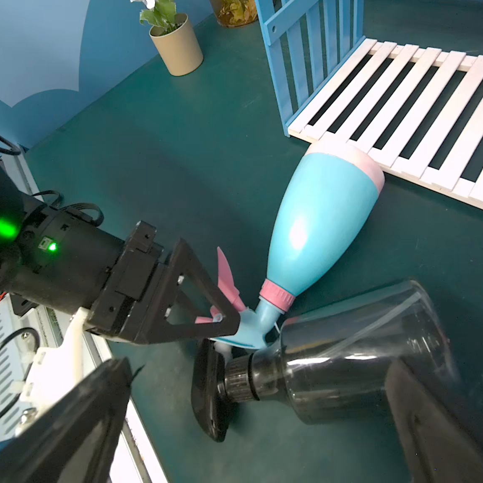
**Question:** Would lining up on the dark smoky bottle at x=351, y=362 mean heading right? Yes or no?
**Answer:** yes

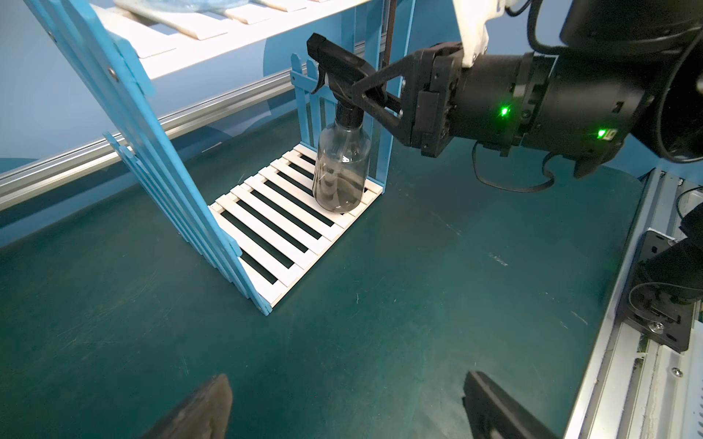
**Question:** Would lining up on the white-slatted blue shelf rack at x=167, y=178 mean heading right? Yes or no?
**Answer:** no

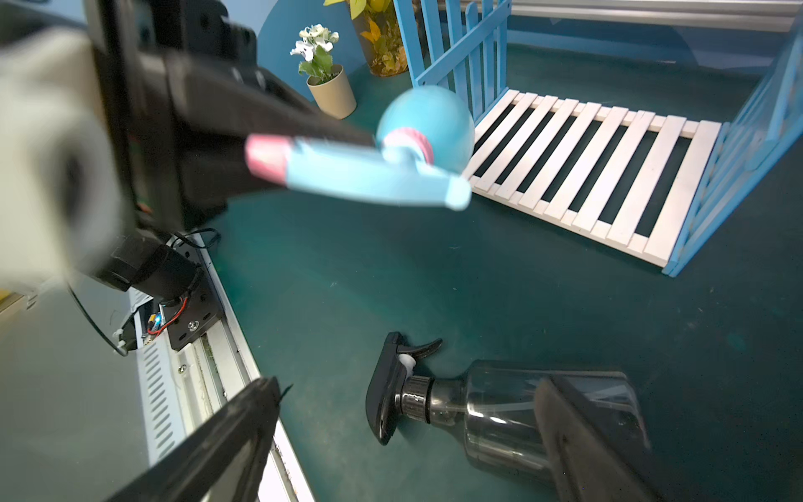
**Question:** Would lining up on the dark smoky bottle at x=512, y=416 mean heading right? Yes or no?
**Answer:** yes

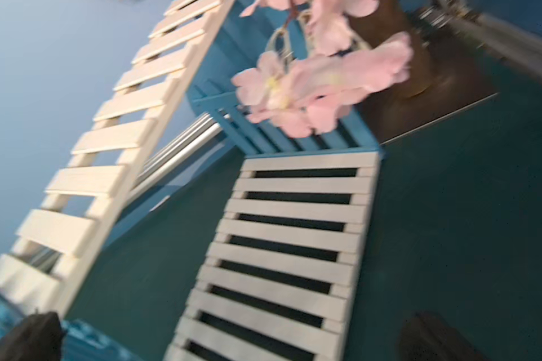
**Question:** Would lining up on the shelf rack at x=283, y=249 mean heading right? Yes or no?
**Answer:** yes

